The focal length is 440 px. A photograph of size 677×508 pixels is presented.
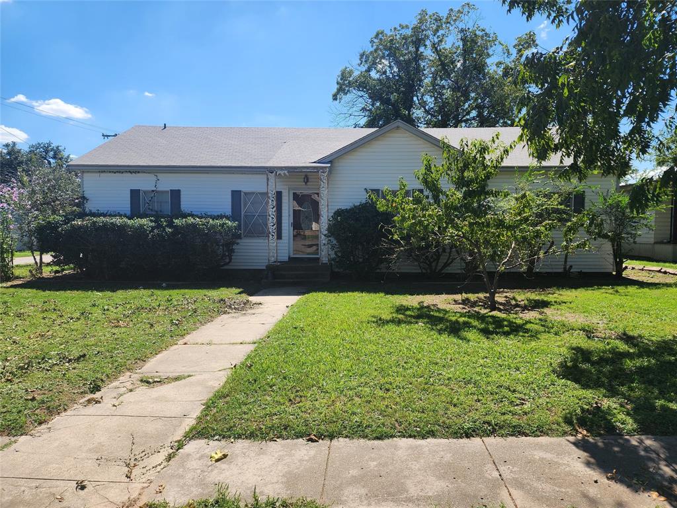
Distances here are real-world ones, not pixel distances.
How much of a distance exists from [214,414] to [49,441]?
1.33m

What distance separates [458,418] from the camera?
12.7 feet

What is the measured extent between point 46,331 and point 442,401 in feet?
20.8

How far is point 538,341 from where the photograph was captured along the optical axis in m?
6.21

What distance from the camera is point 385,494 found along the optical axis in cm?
291

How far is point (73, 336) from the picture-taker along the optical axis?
6.79 m

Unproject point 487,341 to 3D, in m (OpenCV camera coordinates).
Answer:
(2.10, 1.23, 6.19)

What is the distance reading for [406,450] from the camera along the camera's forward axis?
11.3ft

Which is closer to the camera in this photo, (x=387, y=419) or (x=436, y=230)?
(x=387, y=419)

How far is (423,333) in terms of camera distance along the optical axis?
6613 millimetres

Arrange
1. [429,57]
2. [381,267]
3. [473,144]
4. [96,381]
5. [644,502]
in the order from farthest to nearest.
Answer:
[429,57]
[381,267]
[473,144]
[96,381]
[644,502]

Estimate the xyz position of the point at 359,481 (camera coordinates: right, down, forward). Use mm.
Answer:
(144, 1572, 3049)

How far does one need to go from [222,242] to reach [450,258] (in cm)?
684

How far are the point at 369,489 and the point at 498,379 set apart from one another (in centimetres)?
230

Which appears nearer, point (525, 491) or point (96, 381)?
point (525, 491)

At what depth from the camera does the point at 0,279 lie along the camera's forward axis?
12.8 meters

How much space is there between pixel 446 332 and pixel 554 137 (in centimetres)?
359

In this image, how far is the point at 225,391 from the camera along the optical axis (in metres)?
4.54

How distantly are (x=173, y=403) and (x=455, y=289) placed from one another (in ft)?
27.3

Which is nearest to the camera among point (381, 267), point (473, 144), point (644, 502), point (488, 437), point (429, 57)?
point (644, 502)

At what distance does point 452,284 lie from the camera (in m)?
12.0

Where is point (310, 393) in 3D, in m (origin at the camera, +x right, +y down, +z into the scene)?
(-0.28, 1.39, 4.38)

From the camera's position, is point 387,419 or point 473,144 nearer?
point 387,419
